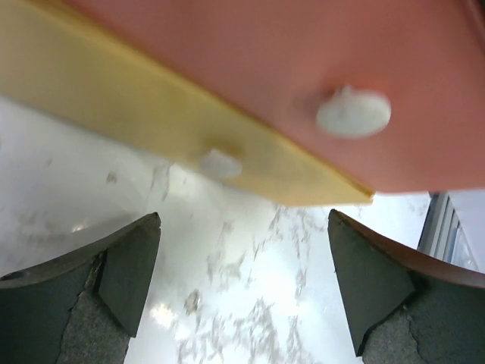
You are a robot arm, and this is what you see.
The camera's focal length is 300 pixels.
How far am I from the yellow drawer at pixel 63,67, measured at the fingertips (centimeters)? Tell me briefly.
Distance is 9.7 centimetres.

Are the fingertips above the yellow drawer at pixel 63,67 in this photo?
No.

